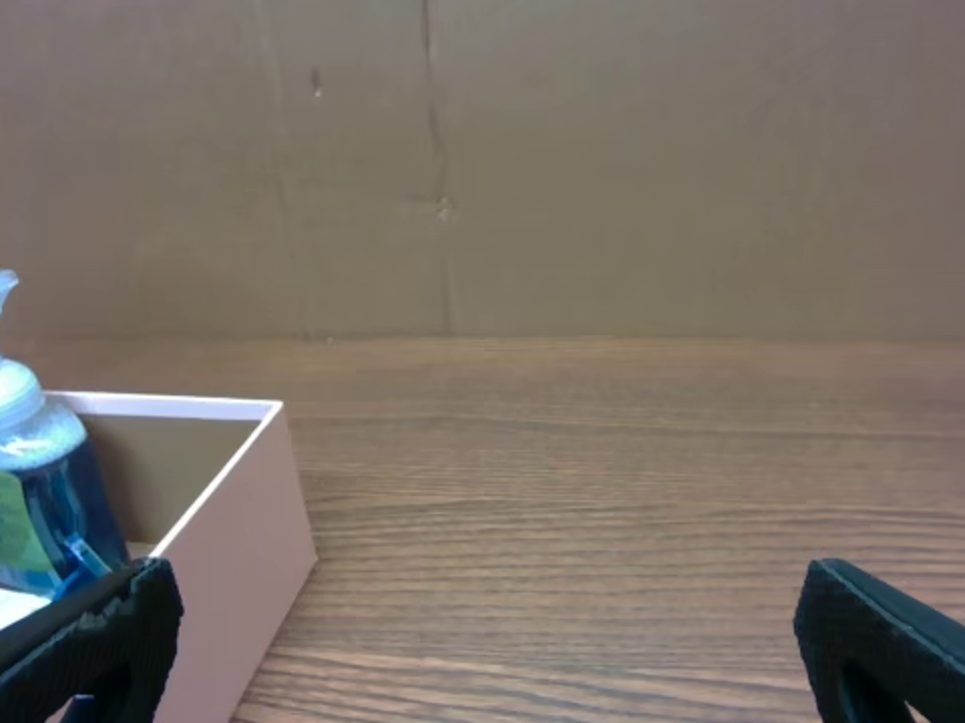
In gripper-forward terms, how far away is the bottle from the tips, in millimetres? ~181 mm
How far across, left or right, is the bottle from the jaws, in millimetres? 218 mm to the left
